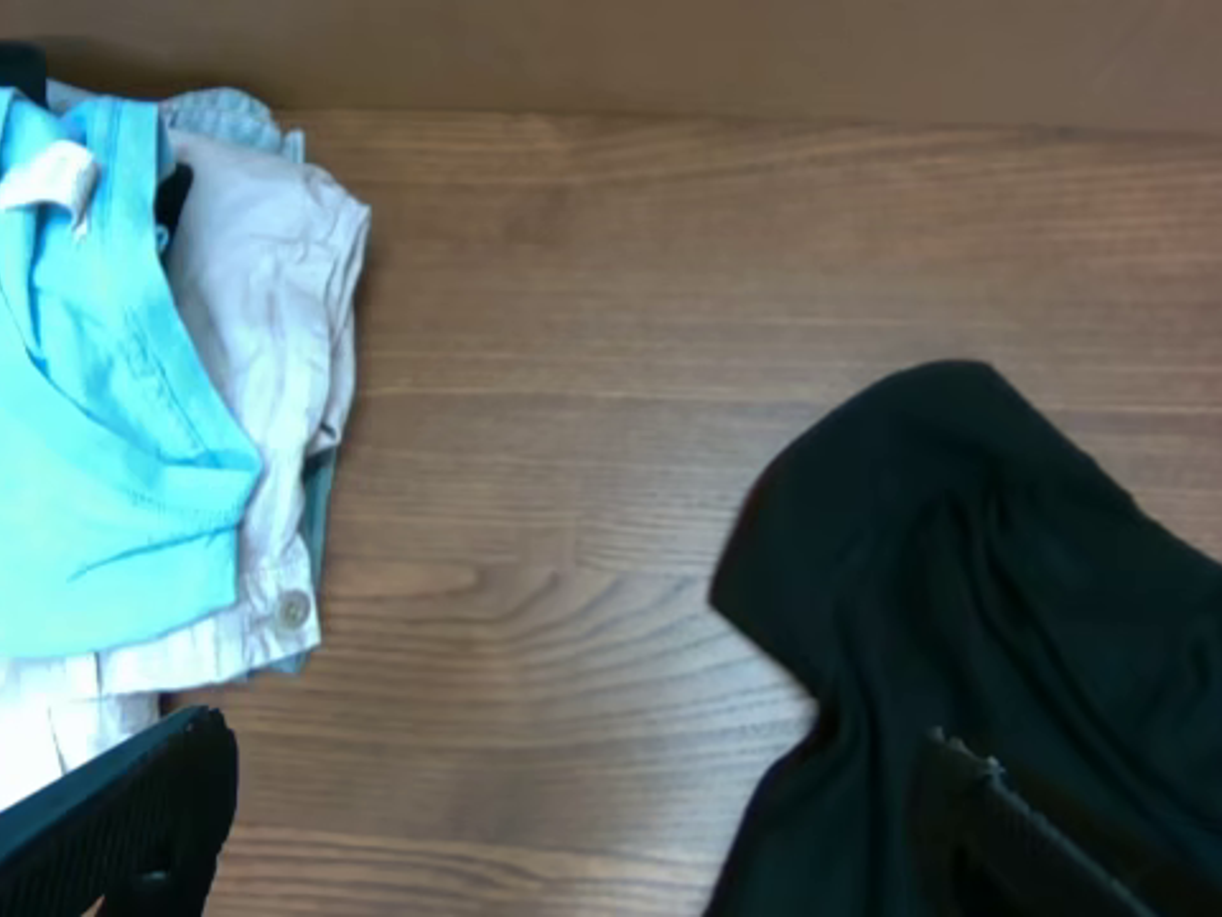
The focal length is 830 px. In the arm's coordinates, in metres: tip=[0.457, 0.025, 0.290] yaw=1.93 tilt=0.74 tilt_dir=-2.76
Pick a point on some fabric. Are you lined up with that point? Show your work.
Fabric: pixel (47, 500)
Where the gripper would land if it went straight down: (588, 711)
Offset right in the picture ≈ -0.183 m
Offset up in the picture ≈ 0.069 m
Picture right, in the arm's axes = (cos(yaw), sin(yaw)) = (cos(1.93), sin(1.93)) = (-0.352, 0.936)
Picture up, in the arm's axes = (-sin(yaw), cos(yaw)) = (-0.936, -0.352)
Move = offset right × picture right + offset up × picture up = -0.183 × (-0.352, 0.936) + 0.069 × (-0.936, -0.352) = (0.000, -0.196) m
New position = tip + move = (0.457, 0.025) + (0.000, -0.196) = (0.457, -0.171) m
Distance to move = √(0.000² + (-0.196)²) = 0.196 m
Lined up (within 0.02 m)? 0.196 ≥ 0.02, so no
